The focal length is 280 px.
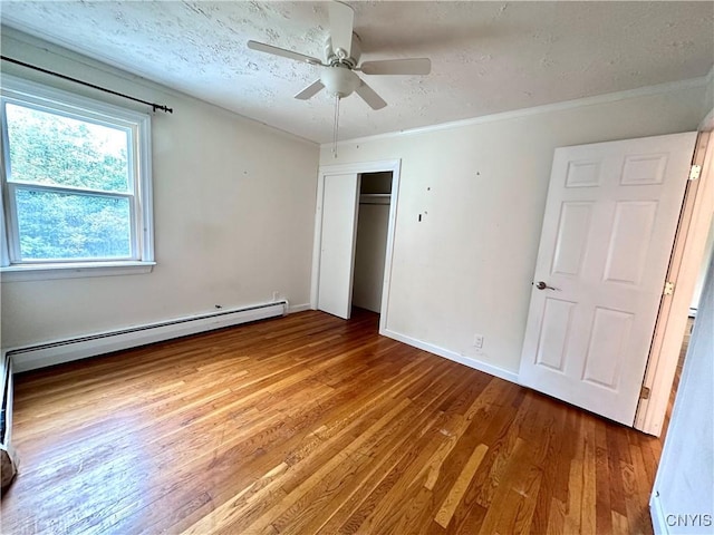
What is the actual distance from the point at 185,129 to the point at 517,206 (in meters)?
3.26

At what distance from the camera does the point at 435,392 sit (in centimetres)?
234

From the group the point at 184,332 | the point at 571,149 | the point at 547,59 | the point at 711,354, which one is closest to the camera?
the point at 711,354

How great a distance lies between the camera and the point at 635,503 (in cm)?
144

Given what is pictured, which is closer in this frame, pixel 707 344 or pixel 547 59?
pixel 707 344

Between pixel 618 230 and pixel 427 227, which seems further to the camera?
pixel 427 227

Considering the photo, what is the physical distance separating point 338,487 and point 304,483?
0.18m

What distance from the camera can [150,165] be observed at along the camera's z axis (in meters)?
2.58

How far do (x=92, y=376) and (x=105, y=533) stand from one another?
1511 mm

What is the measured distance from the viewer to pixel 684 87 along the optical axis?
1843 mm

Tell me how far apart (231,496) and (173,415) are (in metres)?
0.81

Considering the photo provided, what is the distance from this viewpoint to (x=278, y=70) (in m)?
2.08

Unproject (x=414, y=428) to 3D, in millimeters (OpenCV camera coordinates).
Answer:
(390, 1095, 1895)

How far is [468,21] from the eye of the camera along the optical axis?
1.47 metres

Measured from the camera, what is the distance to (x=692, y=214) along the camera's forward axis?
1789 mm

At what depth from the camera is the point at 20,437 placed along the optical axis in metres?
1.57

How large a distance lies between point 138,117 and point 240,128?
951 mm

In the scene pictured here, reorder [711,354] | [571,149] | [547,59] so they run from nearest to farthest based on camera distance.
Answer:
[711,354], [547,59], [571,149]

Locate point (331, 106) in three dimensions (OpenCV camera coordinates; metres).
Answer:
(-0.24, -1.52, 2.63)

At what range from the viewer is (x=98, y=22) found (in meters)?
1.74

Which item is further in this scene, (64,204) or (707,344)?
(64,204)

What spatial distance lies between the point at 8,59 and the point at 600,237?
432 centimetres

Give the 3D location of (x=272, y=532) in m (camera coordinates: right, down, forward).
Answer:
(-0.36, 1.13, 1.19)
